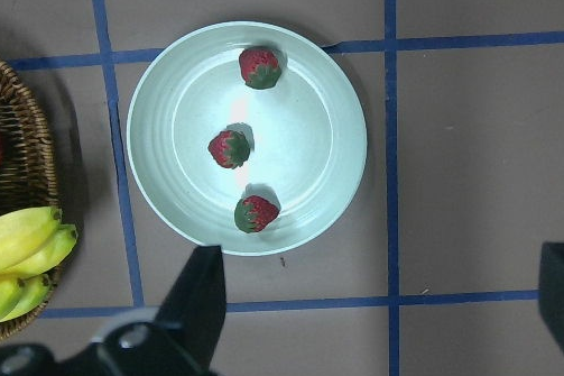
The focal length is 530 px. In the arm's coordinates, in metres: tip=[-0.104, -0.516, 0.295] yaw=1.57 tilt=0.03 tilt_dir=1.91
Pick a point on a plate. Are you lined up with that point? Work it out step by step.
Plate: pixel (330, 125)
Going straight down, the gripper lands at: (356, 110)
Offset right in the picture ≈ -0.022 m
Offset up in the picture ≈ -0.014 m
Picture right, in the arm's axes = (cos(yaw), sin(yaw)) = (cos(1.57), sin(1.57)) = (0.001, 1.000)
Picture up, in the arm's axes = (-sin(yaw), cos(yaw)) = (-1.000, 0.001)
Move = offset right * picture right + offset up * picture up = -0.022 * (0.001, 1.000) + (-0.014) * (-1.000, 0.001) = (0.014, -0.022) m
Goal = tip + move = (-0.104, -0.516) + (0.014, -0.022) = (-0.090, -0.538) m
Length of the move = sqrt(0.014^2 + (-0.022)^2) = 0.026 m
Lined up (within 0.02 m)? 0.026 >= 0.02, so no
